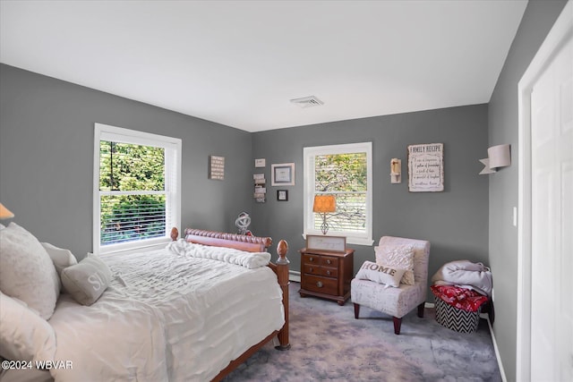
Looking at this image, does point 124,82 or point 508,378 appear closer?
point 508,378

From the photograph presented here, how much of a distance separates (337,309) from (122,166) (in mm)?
3047

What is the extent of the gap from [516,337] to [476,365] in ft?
2.83

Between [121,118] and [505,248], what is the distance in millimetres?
3861

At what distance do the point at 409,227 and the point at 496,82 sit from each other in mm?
1929

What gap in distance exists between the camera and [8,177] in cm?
250

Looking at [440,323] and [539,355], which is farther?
[440,323]

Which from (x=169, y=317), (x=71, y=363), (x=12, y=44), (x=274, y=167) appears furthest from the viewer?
(x=274, y=167)

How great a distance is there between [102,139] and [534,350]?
3874mm

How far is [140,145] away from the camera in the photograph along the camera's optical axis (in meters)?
3.58

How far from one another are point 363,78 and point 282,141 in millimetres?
2348

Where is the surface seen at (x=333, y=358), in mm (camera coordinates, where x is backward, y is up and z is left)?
(-2596, -1449, -407)

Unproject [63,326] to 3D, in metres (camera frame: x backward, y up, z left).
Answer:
(-1.48, -0.67, 1.10)

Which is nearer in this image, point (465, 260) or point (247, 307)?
point (247, 307)

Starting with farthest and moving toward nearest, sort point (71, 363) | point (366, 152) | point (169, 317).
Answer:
point (366, 152) → point (169, 317) → point (71, 363)

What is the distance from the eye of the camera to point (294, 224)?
191 inches

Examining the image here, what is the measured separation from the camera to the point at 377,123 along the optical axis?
13.7 feet

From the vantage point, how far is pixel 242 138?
5.07 m

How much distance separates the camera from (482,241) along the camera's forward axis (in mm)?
3557

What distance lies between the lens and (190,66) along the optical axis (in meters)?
2.52

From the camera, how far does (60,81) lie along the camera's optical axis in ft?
9.20

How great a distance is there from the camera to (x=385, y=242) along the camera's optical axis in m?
3.86

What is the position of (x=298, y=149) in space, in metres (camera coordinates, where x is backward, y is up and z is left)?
(-4.82, 0.66, -0.19)
